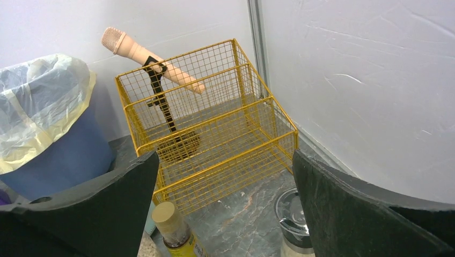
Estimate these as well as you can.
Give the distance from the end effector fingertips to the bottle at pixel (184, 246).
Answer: 19.0 centimetres.
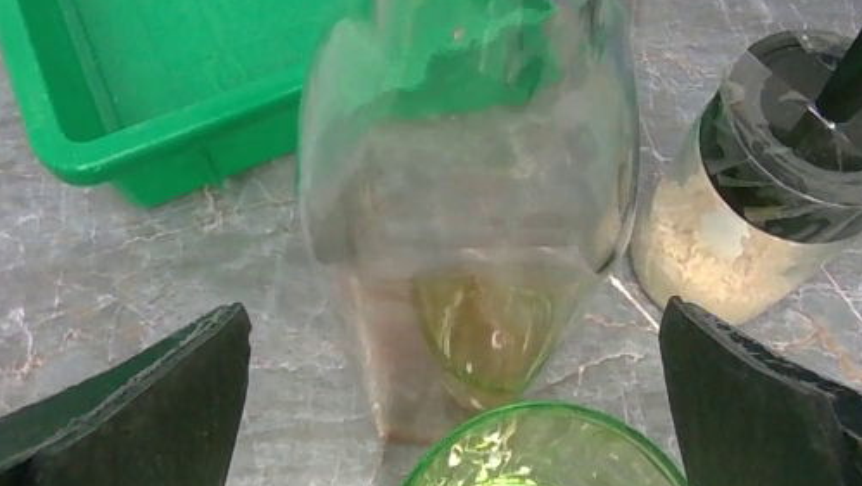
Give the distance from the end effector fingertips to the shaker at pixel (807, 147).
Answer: 12.1 centimetres.
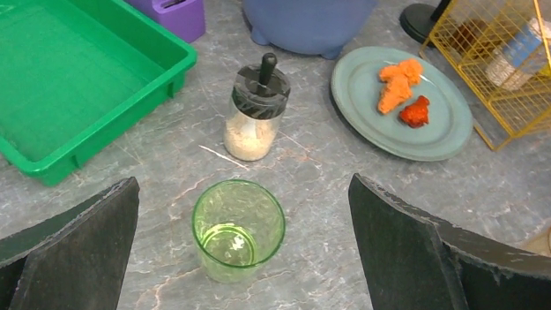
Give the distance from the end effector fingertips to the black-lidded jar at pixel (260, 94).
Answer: 25.9 centimetres.
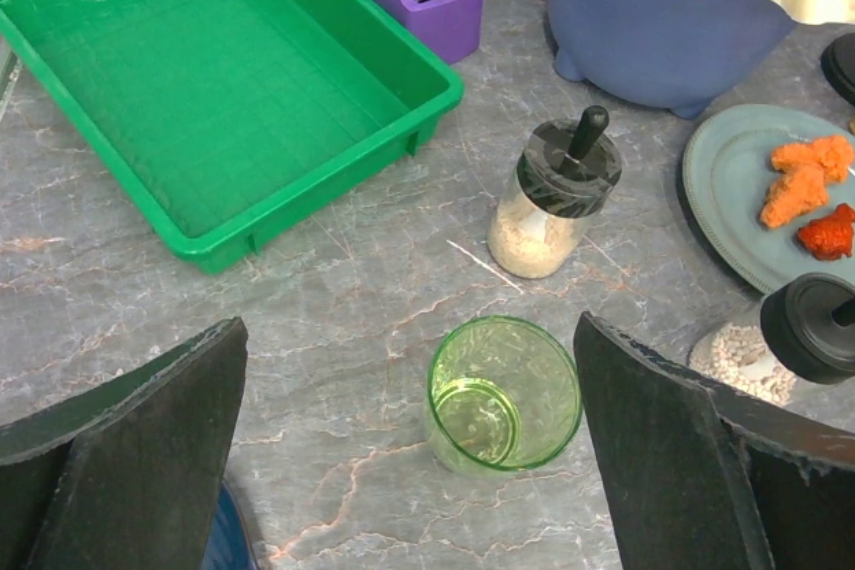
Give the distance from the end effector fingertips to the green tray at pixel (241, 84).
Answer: 41.3 centimetres.
